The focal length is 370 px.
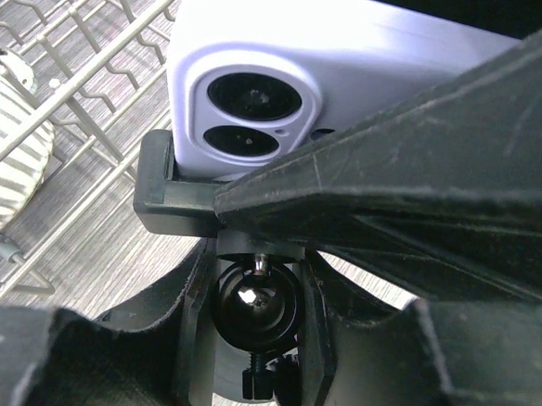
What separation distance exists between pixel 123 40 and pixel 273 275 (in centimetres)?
11.2

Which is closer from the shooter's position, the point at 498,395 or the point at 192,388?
the point at 498,395

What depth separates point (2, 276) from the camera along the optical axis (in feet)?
0.873

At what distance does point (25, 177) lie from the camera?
0.196 meters

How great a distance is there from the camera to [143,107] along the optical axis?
31.6 cm

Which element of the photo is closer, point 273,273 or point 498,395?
point 498,395

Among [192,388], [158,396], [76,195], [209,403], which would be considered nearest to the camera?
[158,396]

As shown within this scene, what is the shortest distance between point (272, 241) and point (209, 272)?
0.078ft

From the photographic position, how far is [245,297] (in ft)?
0.341

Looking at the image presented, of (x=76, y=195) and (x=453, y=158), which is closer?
(x=453, y=158)

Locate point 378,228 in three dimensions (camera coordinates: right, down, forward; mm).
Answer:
(18, 4, 61)

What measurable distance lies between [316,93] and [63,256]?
0.919 feet

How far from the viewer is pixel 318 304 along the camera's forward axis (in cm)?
8.6

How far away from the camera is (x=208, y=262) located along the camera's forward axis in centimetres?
11.2

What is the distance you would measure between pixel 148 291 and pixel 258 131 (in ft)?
0.156

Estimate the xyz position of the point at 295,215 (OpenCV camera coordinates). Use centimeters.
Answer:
(0.5, 0.2, 6.8)

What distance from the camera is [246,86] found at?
6.1 centimetres

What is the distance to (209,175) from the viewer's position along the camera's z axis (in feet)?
0.311

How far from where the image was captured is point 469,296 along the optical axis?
0.253 ft

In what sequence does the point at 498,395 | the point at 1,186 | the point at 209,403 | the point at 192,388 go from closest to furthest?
the point at 498,395 < the point at 192,388 < the point at 209,403 < the point at 1,186

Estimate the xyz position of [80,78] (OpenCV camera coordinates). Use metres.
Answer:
(-0.073, -0.048, 0.138)

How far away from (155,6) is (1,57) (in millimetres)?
159

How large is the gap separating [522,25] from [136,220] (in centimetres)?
27.1
